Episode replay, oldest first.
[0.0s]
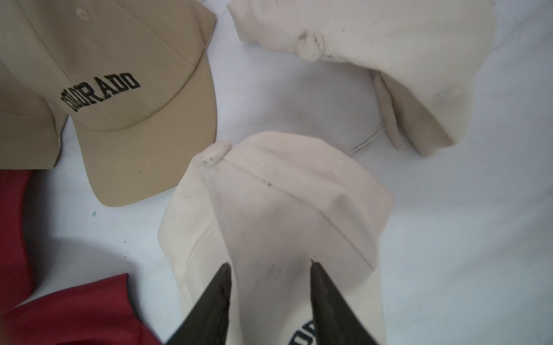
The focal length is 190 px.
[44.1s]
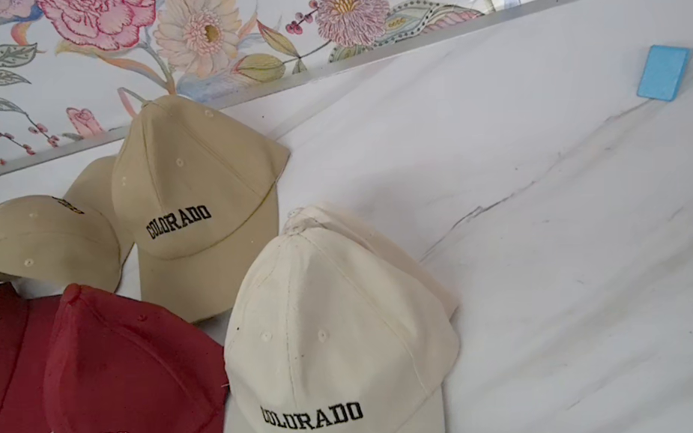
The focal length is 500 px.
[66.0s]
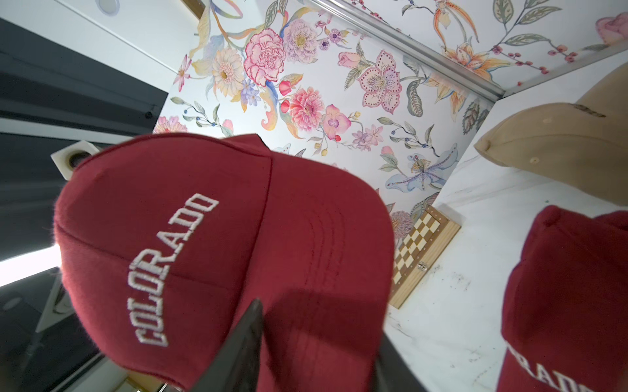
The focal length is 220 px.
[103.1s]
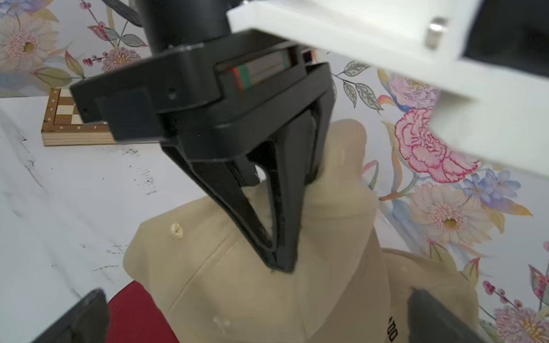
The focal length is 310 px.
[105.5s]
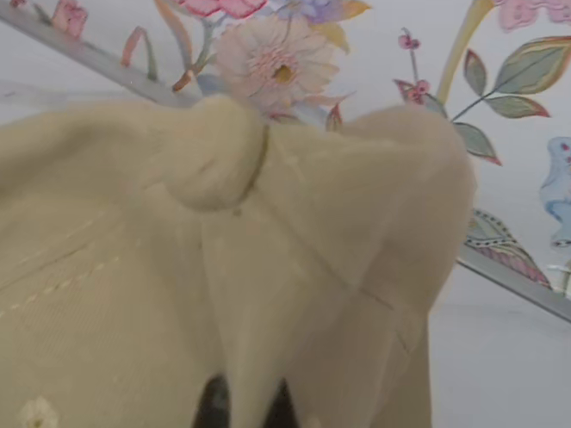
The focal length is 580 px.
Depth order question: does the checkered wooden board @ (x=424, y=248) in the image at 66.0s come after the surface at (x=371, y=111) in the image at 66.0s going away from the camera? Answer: No.
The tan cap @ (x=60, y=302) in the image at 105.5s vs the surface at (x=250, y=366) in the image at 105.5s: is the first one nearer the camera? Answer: No.
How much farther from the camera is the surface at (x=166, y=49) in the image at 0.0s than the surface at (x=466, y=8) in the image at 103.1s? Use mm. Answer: 121
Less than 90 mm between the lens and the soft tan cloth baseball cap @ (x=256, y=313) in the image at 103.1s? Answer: No.
